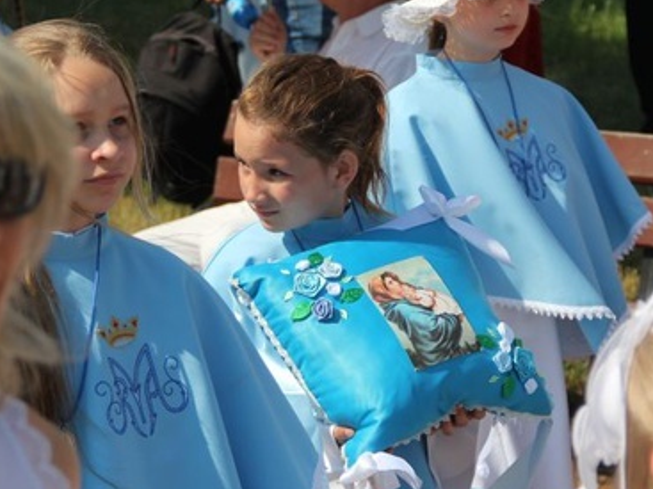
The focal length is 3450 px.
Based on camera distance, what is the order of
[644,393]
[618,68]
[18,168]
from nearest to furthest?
1. [18,168]
2. [644,393]
3. [618,68]

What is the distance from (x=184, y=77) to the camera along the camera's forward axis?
13.6 meters

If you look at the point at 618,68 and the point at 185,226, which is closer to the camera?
the point at 185,226

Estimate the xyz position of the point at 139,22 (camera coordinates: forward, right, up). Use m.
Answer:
(19.09, -1.03, 1.23)

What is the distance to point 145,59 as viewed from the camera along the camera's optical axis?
13.7 metres

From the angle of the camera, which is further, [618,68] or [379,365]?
[618,68]

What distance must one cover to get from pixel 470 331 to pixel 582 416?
95.9 inches

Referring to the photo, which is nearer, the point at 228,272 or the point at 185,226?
the point at 228,272

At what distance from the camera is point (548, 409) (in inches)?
299

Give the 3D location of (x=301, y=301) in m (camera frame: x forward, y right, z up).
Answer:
(7.13, -0.05, -0.12)

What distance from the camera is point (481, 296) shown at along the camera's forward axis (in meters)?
7.56

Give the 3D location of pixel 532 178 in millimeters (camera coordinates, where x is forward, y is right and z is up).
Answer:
(8886, 531, 169)

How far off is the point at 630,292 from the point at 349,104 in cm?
527

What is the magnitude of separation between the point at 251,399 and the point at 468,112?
9.27 ft

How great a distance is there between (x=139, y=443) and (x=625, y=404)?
4.40ft

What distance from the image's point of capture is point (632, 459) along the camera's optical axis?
4.67m

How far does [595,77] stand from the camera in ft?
56.7

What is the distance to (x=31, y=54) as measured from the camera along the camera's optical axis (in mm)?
6055

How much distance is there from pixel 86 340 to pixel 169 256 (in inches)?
10.9

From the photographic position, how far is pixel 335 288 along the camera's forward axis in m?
7.17

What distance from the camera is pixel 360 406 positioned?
7.05 meters

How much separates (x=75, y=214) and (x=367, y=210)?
1.81 meters

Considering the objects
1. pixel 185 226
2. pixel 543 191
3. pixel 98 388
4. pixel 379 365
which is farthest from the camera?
pixel 185 226
